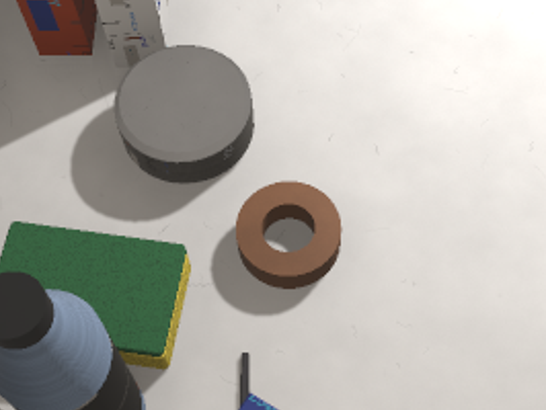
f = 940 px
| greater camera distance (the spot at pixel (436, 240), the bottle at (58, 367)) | The spot at pixel (436, 240) |
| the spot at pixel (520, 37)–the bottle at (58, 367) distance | 395mm |
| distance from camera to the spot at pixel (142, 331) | 524mm |
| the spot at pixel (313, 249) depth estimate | 555mm |
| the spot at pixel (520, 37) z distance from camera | 644mm |
